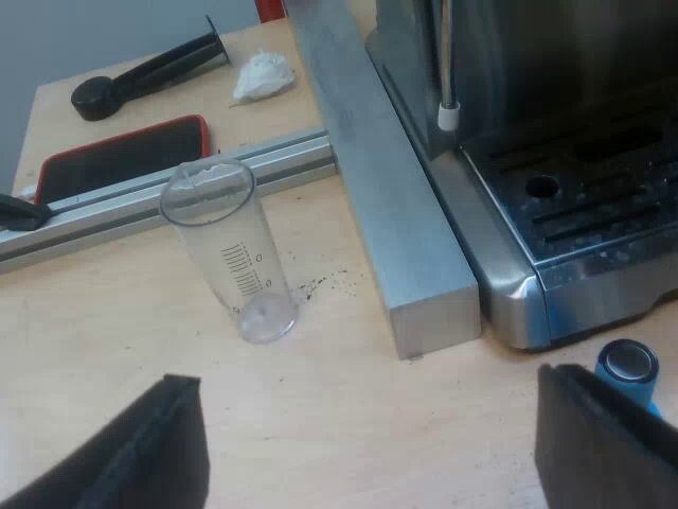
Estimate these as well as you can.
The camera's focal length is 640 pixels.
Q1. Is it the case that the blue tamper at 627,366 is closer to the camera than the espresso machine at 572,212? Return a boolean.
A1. true

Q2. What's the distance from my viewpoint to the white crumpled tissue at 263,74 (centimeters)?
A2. The camera is 59.2 cm from the white crumpled tissue at 263,74.

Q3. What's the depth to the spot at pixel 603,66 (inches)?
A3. 15.9 in from the camera.

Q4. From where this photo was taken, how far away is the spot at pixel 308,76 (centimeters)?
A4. Around 54.9 cm.

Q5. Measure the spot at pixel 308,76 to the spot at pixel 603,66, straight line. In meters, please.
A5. They're about 0.244 m apart.

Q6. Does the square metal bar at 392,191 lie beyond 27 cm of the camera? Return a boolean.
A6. true

